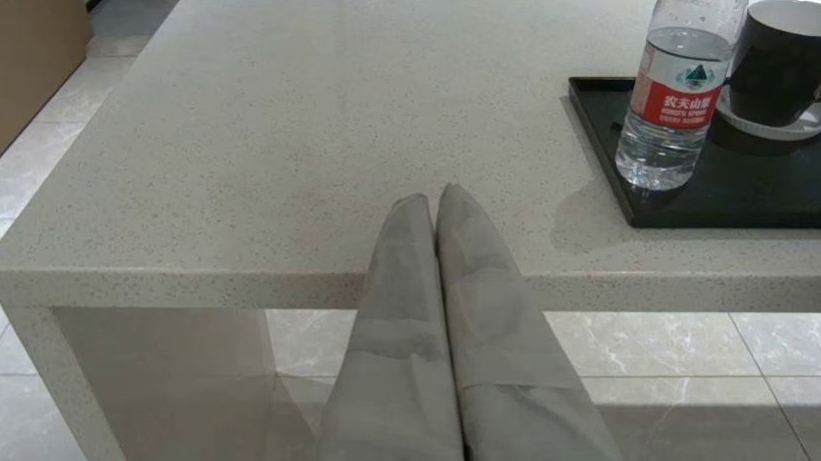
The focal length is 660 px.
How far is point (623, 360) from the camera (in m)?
1.51
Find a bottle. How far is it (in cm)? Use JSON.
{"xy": [703, 1], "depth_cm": 45.4}
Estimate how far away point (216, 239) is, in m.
0.51
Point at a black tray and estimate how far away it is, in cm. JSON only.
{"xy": [814, 183], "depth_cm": 56.3}
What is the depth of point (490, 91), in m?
0.71
